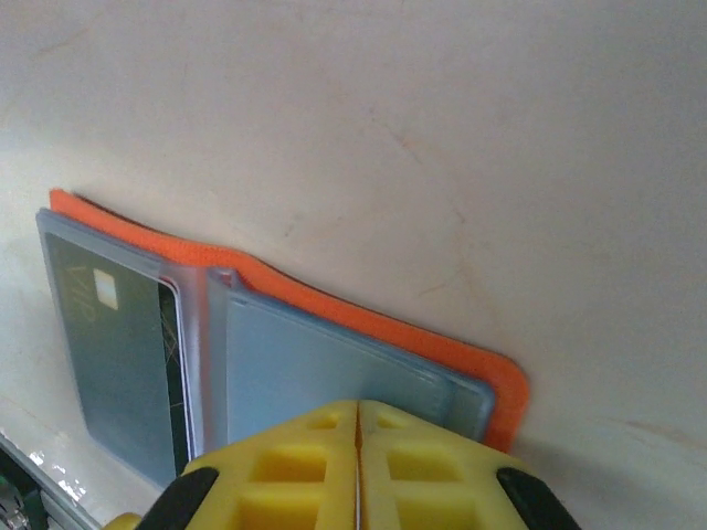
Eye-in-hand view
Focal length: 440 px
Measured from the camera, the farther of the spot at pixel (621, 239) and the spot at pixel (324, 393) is the spot at pixel (324, 393).
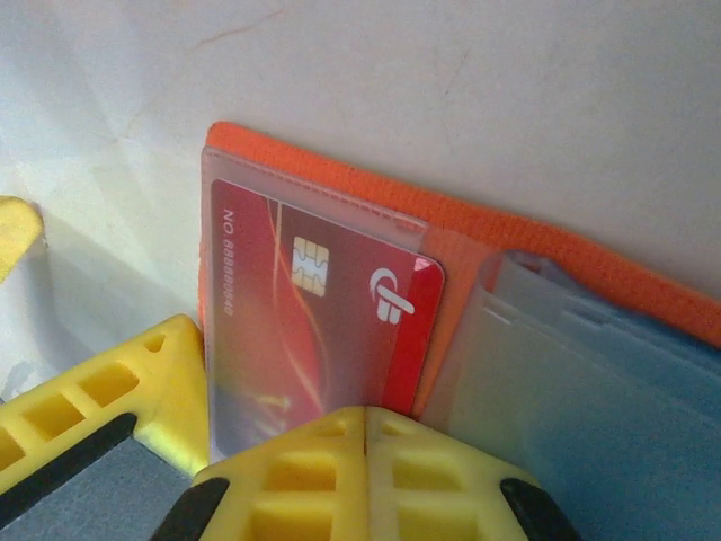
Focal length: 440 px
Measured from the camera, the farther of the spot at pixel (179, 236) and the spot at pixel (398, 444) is the spot at pixel (179, 236).
